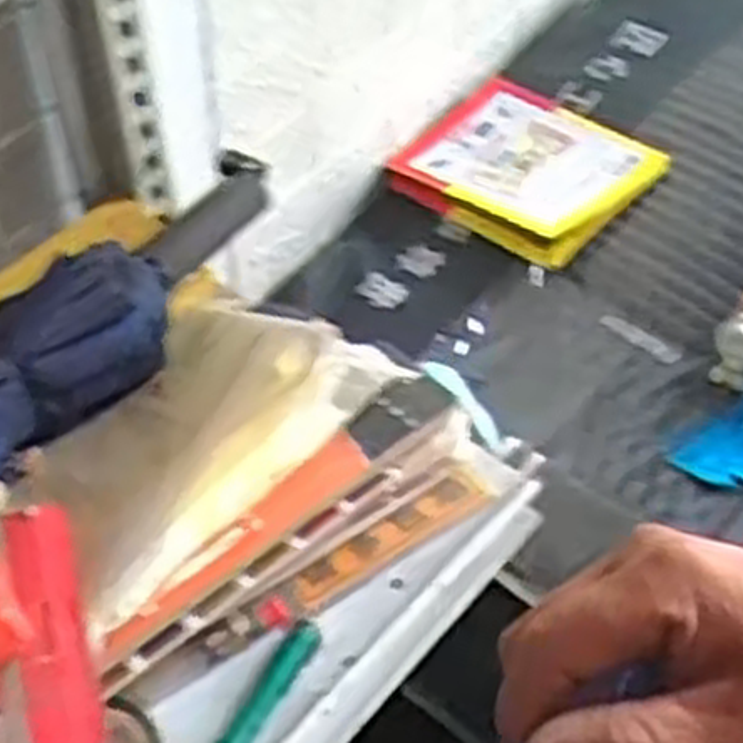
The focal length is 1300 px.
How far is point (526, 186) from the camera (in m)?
1.138
